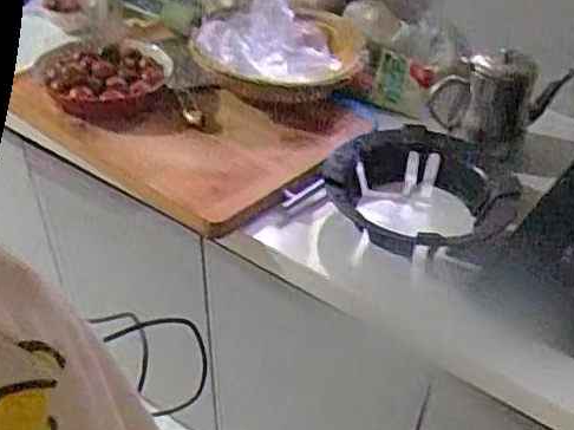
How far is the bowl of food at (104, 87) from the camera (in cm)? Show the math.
Edges: (36, 74), (173, 70)
Real size ≈ 20.0 cm
Size in the image = √((173 - 36)² + (74 - 70)²) = 137 px
Focal length ≈ 690 px
Depth = focal length · real size / size in the image = 690 · 20.0 / 137 = 100.7 cm
